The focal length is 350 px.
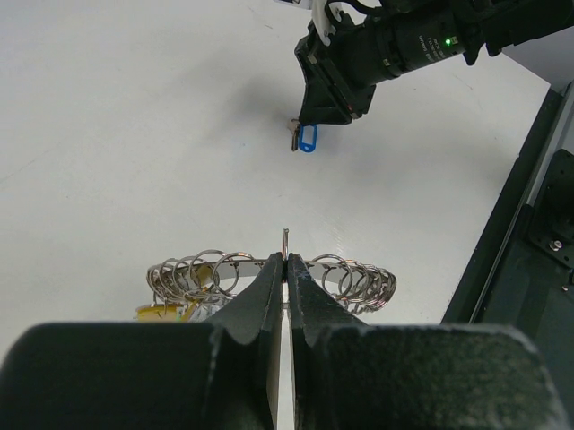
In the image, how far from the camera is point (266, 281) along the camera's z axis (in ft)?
0.357

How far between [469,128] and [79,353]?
1.933 feet

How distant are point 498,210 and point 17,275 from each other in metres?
0.553

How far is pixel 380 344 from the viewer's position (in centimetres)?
3.3

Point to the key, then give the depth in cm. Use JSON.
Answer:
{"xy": [305, 138], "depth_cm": 44.5}

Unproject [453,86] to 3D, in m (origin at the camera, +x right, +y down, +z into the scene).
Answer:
(0.262, -0.214, 0.557)

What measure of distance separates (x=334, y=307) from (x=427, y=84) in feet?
1.814

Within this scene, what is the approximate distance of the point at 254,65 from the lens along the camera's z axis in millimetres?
485

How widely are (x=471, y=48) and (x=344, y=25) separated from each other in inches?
4.59

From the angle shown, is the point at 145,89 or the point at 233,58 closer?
the point at 145,89

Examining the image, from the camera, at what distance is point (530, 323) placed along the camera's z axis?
1.303 ft

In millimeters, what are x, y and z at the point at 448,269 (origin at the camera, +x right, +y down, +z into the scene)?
(188, 57, 412)

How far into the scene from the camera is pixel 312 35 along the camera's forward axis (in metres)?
0.331

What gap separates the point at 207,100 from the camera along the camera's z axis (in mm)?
443

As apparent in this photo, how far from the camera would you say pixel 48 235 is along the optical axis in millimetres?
334

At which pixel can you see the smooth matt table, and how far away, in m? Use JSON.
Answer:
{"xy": [135, 107], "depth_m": 0.416}

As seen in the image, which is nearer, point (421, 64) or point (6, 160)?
point (421, 64)

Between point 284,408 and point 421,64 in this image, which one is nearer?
point 284,408

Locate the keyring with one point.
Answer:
[285,242]

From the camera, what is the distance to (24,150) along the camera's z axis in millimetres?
365

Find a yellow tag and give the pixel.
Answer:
(161, 311)
